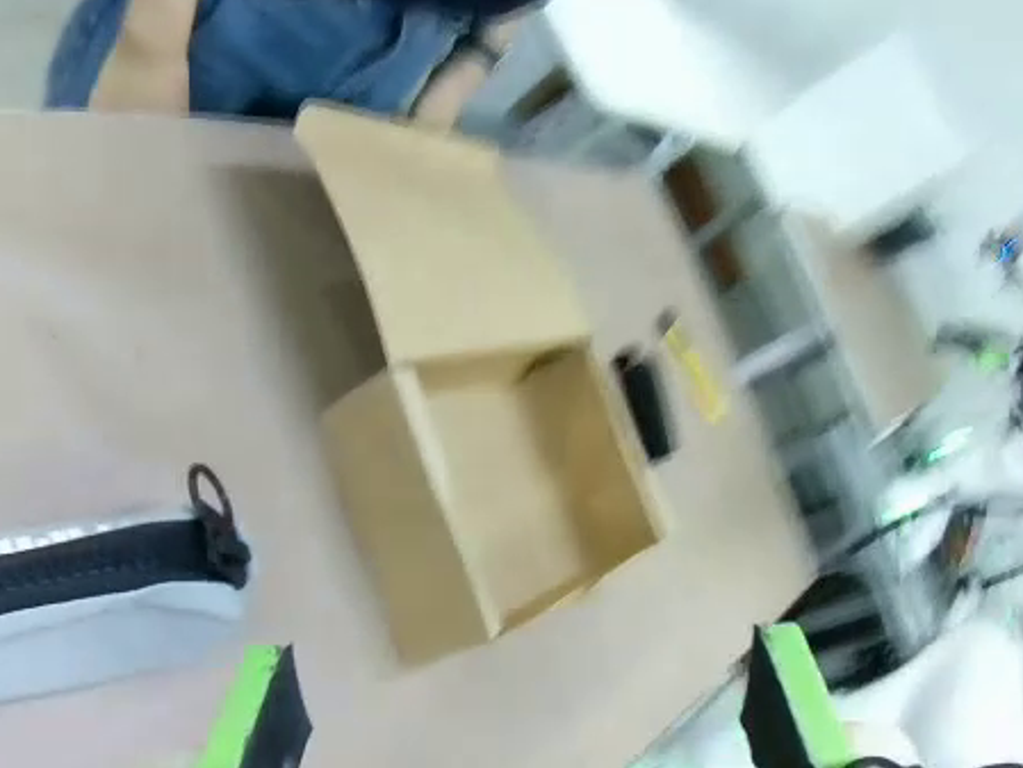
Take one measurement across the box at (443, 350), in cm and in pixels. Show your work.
Actual span ~ 40.6 cm
Opposite edges: (354, 115), (543, 611)
Span in pixels = sqrt((543 - 354)**2 + (611 - 115)**2) = 531 px
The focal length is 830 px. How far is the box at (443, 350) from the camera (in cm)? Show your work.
Depth = focal length * actual span / span in pixels = 830 * 40.6 / 531 = 63.5 cm
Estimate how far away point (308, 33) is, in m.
0.680
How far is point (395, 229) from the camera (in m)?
0.559
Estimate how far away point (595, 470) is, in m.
0.698
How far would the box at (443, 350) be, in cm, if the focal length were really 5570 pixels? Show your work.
Depth = focal length * actual span / span in pixels = 5570 * 40.6 / 531 = 425.9 cm
